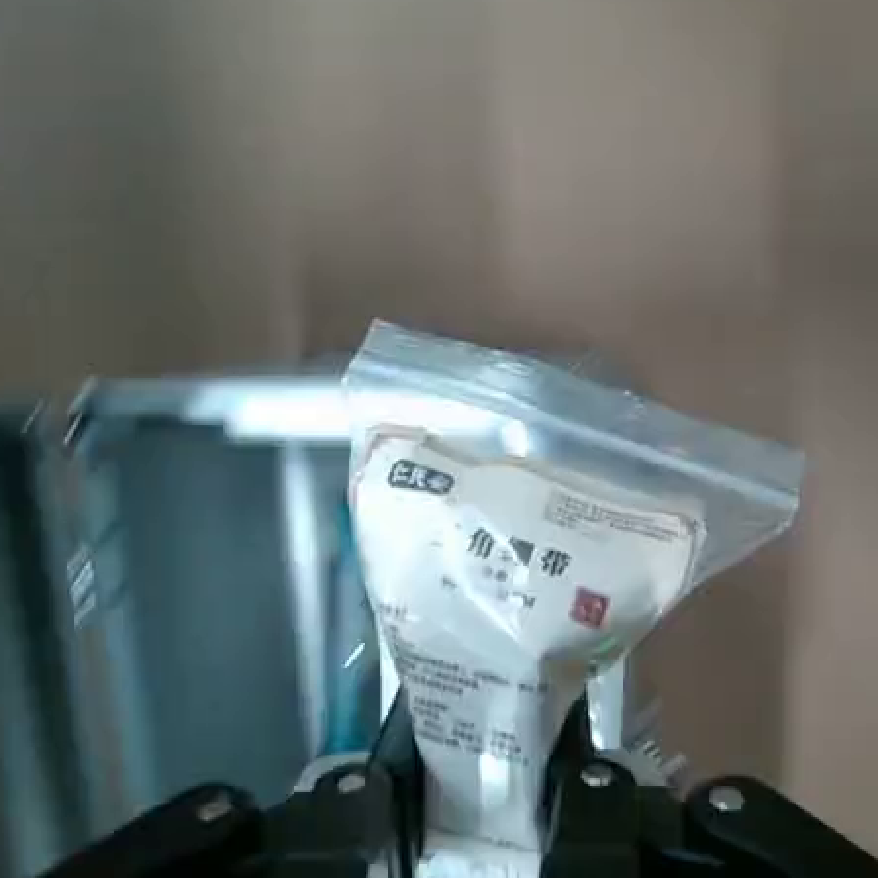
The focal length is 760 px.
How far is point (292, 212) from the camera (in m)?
0.33
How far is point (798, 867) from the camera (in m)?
0.09
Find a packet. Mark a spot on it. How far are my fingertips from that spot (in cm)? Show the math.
Where the fingertips would meet: pixel (497, 710), depth ≈ 15.6 cm
Packet: pixel (539, 508), depth ≈ 10.7 cm
Ahead = object depth − fingertip depth = 10.7 − 15.6 = -4.9 cm
Right of the fingertips ≈ 0.9 cm
Down from the fingertips ≈ -4.6 cm
Distance = √(ahead² + right² + down²) = √((-4.9)² + 0.9² + (-4.6)²) = 6.8 cm
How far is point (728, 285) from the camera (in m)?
0.29
